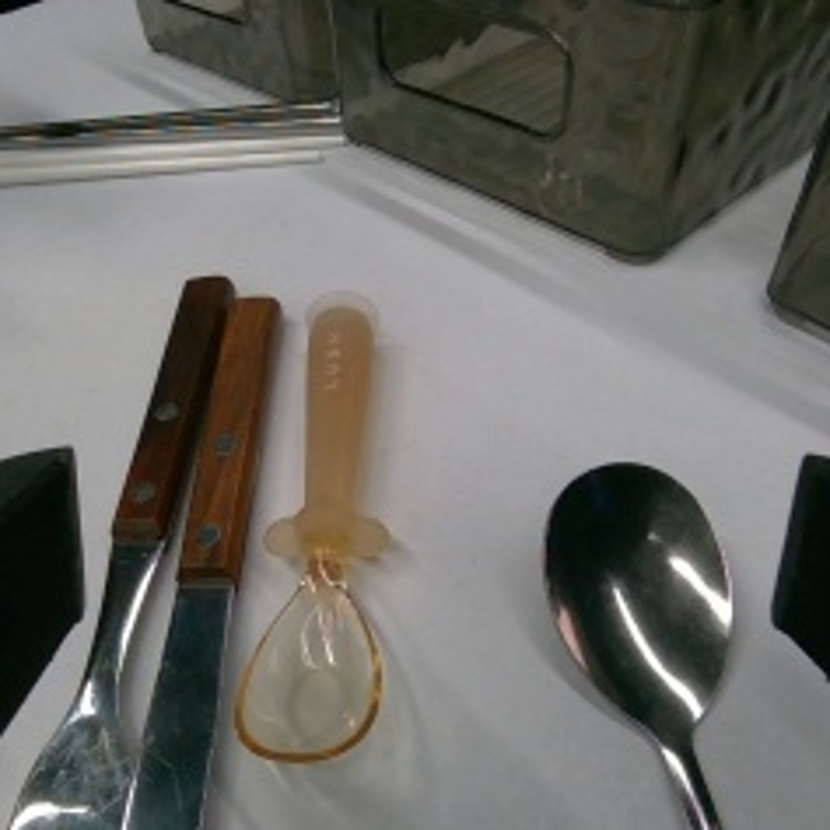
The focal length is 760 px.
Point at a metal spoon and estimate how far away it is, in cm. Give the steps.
Position in the image: (635, 565)
Edges: (572, 651), (723, 651)
Size in pixels = 723 - 572 = 151 px
True size: about 2.7 cm
Depth = focal length * true size / size in pixels = 760 * 2.7 / 151 = 13.6 cm
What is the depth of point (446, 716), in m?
0.142
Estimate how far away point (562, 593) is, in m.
0.144
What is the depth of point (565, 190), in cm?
23.7
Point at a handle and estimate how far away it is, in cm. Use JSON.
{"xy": [229, 460], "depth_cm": 18.3}
